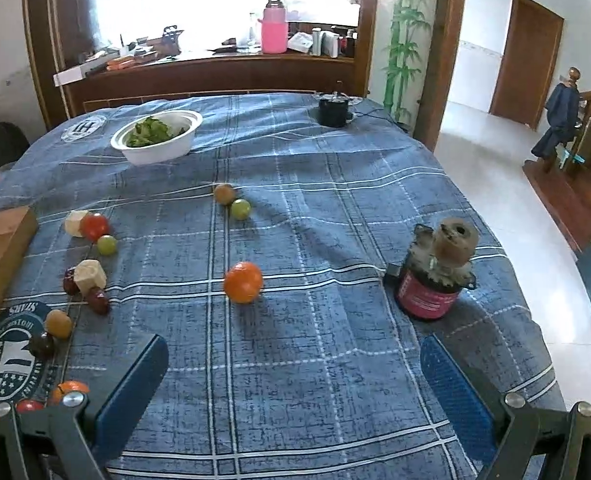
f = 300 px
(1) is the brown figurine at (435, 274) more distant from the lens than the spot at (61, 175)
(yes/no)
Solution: no
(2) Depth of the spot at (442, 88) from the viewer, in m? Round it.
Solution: 0.71 metres
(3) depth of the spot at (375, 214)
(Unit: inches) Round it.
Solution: 13 inches
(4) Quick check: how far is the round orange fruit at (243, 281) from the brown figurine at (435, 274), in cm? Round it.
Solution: 15 centimetres
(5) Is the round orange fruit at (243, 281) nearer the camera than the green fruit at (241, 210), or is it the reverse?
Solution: the round orange fruit
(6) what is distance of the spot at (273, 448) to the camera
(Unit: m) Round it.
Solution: 0.16 metres
